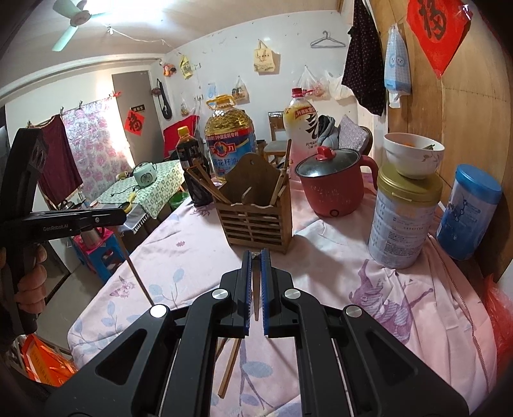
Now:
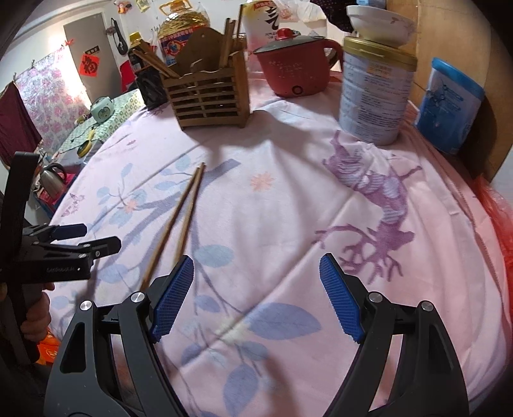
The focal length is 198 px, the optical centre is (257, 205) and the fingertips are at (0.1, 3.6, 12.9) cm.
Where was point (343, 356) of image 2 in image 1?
out of view
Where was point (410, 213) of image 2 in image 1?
[411, 337]
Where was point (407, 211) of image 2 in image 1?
[409, 336]
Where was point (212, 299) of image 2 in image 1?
[253, 397]
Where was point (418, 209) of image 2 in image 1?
[420, 331]
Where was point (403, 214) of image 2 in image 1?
[406, 339]
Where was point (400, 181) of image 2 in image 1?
[409, 310]
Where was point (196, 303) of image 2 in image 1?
[241, 398]
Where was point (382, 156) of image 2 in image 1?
[400, 285]
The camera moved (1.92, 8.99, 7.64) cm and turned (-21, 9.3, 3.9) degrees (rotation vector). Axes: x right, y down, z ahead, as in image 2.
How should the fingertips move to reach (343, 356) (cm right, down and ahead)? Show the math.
In image 1: out of view, so can't triangulate
Estimated depth ≈ 12.1 cm
Right of the camera ≈ 7.5 cm
Down from the camera ≈ 13.1 cm
From the fingertips = (right, down, depth) − fingertips = (7.5, 13.1, 12.1) − (0.1, 3.6, 12.9) = (7.4, 9.5, -0.8) cm
Between the fingers? no
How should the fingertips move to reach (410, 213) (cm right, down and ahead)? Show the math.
In image 1: (411, 337)
Lens distortion: too large to triangulate
Estimated depth ≈ 18.4 cm
Right of the camera ≈ 18.4 cm
Down from the camera ≈ 0.9 cm
From the fingertips = (right, down, depth) − fingertips = (18.4, 0.9, 18.4) − (0.1, 3.6, 12.9) = (18.3, -2.7, 5.5) cm
Between the fingers? no
